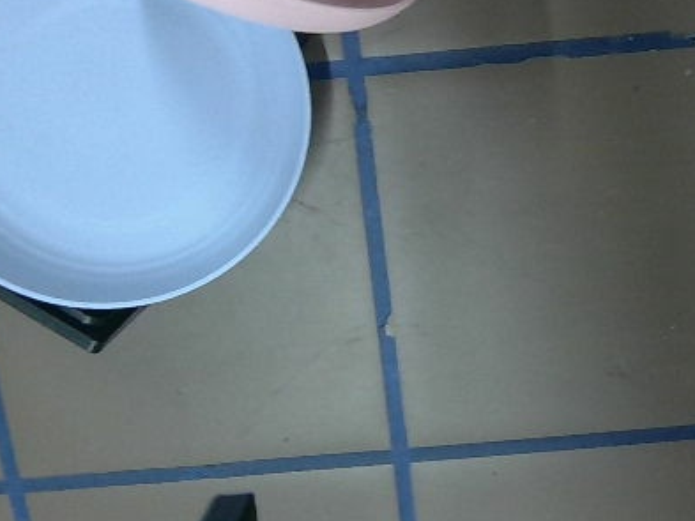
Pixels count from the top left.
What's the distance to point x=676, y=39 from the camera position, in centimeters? 43.2 cm from the camera.
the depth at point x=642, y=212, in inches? That's 18.1 in.
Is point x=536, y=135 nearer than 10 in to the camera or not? No
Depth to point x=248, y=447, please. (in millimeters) That's 522 mm.
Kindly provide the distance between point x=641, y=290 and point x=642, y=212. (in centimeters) Best guess: 4.8 cm.
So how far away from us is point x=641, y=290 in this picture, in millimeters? 473 mm, roughly.
